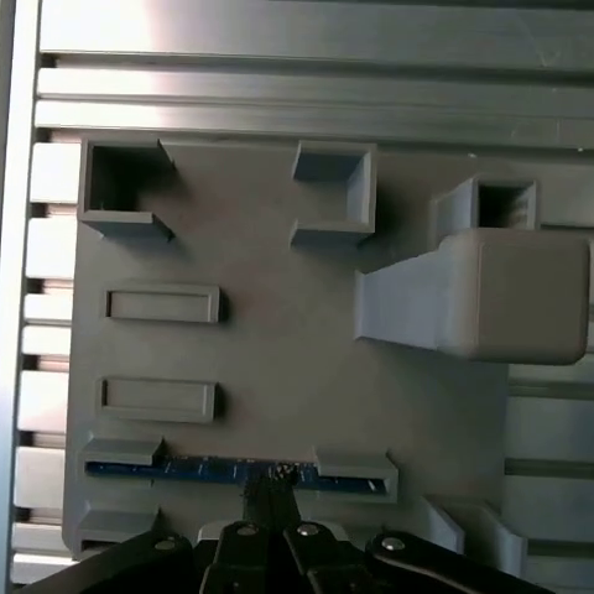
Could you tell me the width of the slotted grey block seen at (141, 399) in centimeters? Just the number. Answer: 1.9
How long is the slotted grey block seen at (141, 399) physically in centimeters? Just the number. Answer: 5.5
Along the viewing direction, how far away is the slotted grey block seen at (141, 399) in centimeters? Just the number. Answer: 23.4
